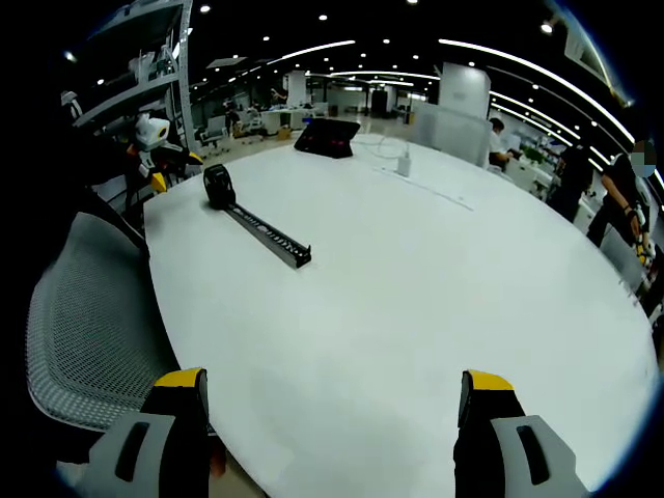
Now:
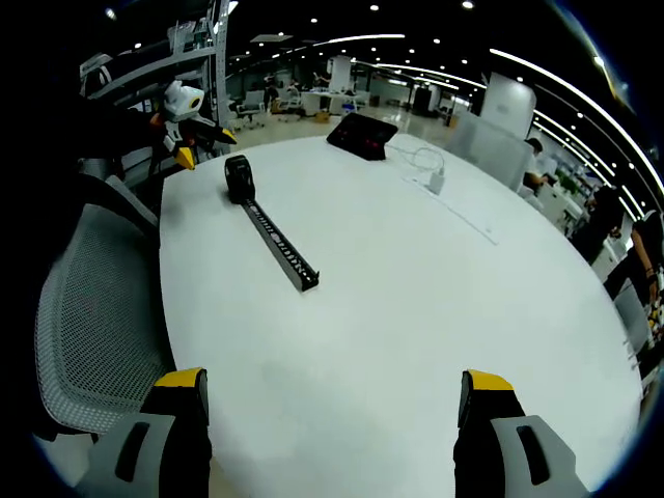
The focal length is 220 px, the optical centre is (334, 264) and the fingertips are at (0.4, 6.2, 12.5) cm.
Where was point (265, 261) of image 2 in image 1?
[254, 251]
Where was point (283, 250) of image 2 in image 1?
[272, 237]
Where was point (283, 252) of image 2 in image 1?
[273, 238]
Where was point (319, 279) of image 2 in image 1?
[311, 254]
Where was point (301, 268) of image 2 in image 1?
[292, 247]
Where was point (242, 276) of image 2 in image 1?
[235, 267]
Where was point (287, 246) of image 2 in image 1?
[275, 233]
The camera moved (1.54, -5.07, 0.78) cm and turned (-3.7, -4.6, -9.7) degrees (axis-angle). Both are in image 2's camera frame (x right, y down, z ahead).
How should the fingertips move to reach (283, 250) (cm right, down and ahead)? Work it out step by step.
Match in image 1: (272, 237)
Lens distortion: small
Without the rotation = (272, 237) rotated by (3.7, 4.6, 9.7) degrees = (297, 215)
Disparity in y = 215 - 250 = -35 px
Pixels from centre = 215 - 264 = -49 px
Depth = (focal length · move down - pixels from centre · move ahead) / disparity = (220 · (-5.07) - (-49) · 0.78) / (-35) = (-1115.4 - (-38.22)) / (-35) = -1077.18 / (-35) = 30.8 cm
Right of the camera = (x - centre x) · depth / focal length = (283 - 334) · 30.8 / 220 = -7.1 cm
Down from the camera = (y - centre y) · depth / focal length = (250 - 264) · 30.8 / 220 = -2.0 cm
From the fingertips = (right, down, depth) - fingertips = (-7.1, -2.0, 30.8) - (0.4, 6.2, 12.5) = (-7.5, -8.2, 18.3) cm
Between the fingers? no
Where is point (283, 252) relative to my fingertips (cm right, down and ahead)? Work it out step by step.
Match in image 1: (273, 238)
Lens distortion: small
Without the rotation = (273, 238) rotated by (3.7, 4.6, 9.7) degrees = (297, 216)
Disparity in y = 216 - 252 = -36 px
Pixels from centre = 216 - 264 = -48 px
Depth = (focal length · move down - pixels from centre · move ahead) / disparity = (220 · (-5.07) - (-48) · 0.78) / (-36) = (-1115.4 - (-37.44)) / (-36) = -1077.96 / (-36) = 29.9 cm
Right of the camera ≈ -7.1 cm
Down from the camera ≈ -1.7 cm
From the fingertips = (right, down, depth) - fingertips = (-7.1, -1.7, 29.9) - (0.4, 6.2, 12.5) = (-7.5, -7.9, 17.4) cm
Between the fingers? no
